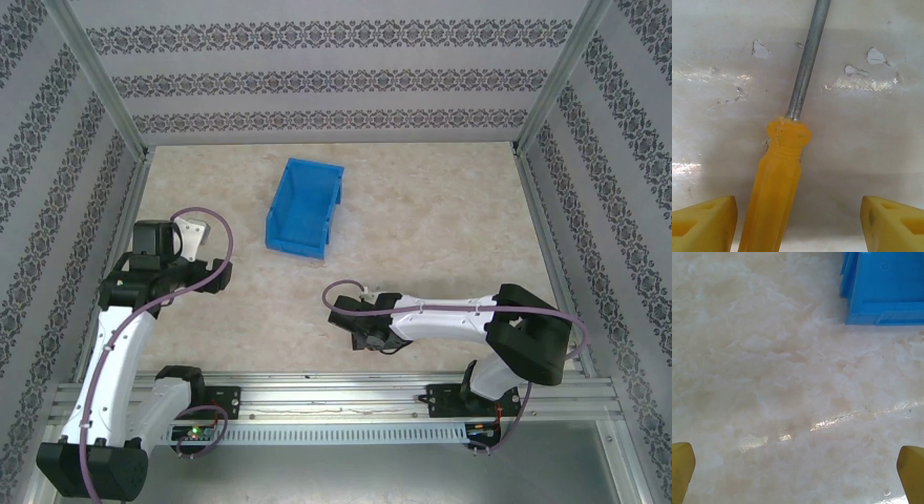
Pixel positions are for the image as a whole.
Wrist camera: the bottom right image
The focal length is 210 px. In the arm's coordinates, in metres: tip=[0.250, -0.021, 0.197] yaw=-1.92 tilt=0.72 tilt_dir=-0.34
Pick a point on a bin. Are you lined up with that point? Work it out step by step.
Bin: pixel (897, 288)
Going straight down, the gripper lands at: (796, 443)
Error right in the image ~ 0.158 m
Error up in the image ~ 0.232 m
Image right, in the arm's axes = (cos(yaw), sin(yaw)) = (cos(-1.92), sin(-1.92)) = (-0.342, -0.940)
Image up, in the arm's axes = (-sin(yaw), cos(yaw)) = (0.940, -0.342)
Move = error right * image right + error up * image up = 0.158 * (-0.342, -0.940) + 0.232 * (0.940, -0.342) = (0.164, -0.228) m
New position = tip + move = (0.250, -0.021) + (0.164, -0.228) = (0.414, -0.249) m
Length of the move = sqrt(0.164**2 + (-0.228)**2) = 0.281 m
Lined up (within 0.02 m)? 0.281 >= 0.02, so no
